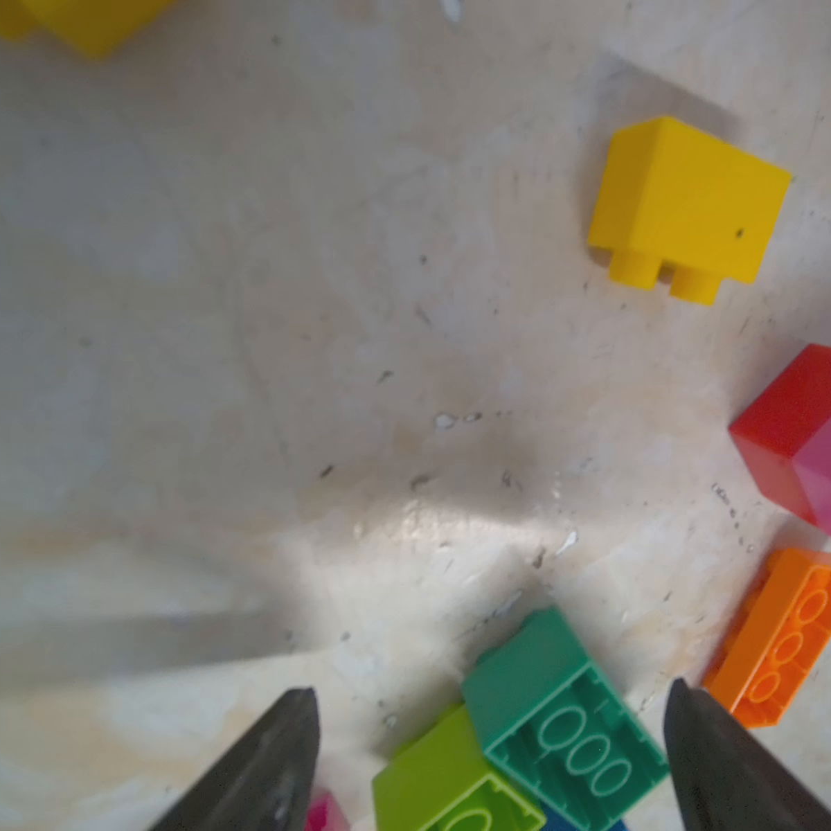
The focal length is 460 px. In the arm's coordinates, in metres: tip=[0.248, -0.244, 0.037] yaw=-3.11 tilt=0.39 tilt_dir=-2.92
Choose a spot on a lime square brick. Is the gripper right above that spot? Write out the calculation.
Lime square brick: at (442, 778)
Where the gripper would land: (448, 624)
Offset right in the image: about -0.007 m
Offset up in the image: about -0.032 m
Image right, in the arm's axes = (cos(yaw), sin(yaw)) = (cos(-3.11), sin(-3.11)) = (-1.000, -0.032)
Image up, in the arm's axes = (-sin(yaw), cos(yaw)) = (0.032, -1.000)
Move = offset right * image right + offset up * image up = -0.007 * (-1.000, -0.032) + (-0.032) * (0.032, -1.000) = (0.006, 0.032) m
New position = tip + move = (0.248, -0.244) + (0.006, 0.032) = (0.254, -0.212) m
Distance to move = sqrt(0.006^2 + 0.032^2) = 0.033 m
Lined up (within 0.02 m)? 0.033 >= 0.02, so no
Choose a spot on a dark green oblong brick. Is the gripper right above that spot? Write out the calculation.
Dark green oblong brick: at (558, 713)
Where the gripper would land: (448, 624)
Offset right in the image: about 0.020 m
Offset up in the image: about -0.014 m
Image right, in the arm's axes = (cos(yaw), sin(yaw)) = (cos(-3.11), sin(-3.11)) = (-1.000, -0.032)
Image up, in the arm's axes = (-sin(yaw), cos(yaw)) = (0.032, -1.000)
Move = offset right * image right + offset up * image up = 0.020 * (-1.000, -0.032) + (-0.014) * (0.032, -1.000) = (-0.020, 0.013) m
New position = tip + move = (0.248, -0.244) + (-0.020, 0.013) = (0.228, -0.231) m
Distance to move = sqrt((-0.020)^2 + 0.013^2) = 0.024 m
Lined up (within 0.02 m)? 0.024 >= 0.02, so no
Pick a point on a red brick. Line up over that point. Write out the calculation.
Red brick: at (785, 410)
Where the gripper would land: (448, 624)
Offset right in the image: about 0.087 m
Offset up in the image: about 0.044 m
Image right, in the arm's axes = (cos(yaw), sin(yaw)) = (cos(-3.11), sin(-3.11)) = (-1.000, -0.032)
Image up, in the arm's axes = (-sin(yaw), cos(yaw)) = (0.032, -1.000)
Move = offset right * image right + offset up * image up = 0.087 * (-1.000, -0.032) + 0.044 * (0.032, -1.000) = (-0.086, -0.047) m
New position = tip + move = (0.248, -0.244) + (-0.086, -0.047) = (0.162, -0.291) m
Distance to move = sqrt((-0.086)^2 + (-0.047)^2) = 0.098 m
Lined up before the move (within 0.02 m)? 0.098 >= 0.02, so no
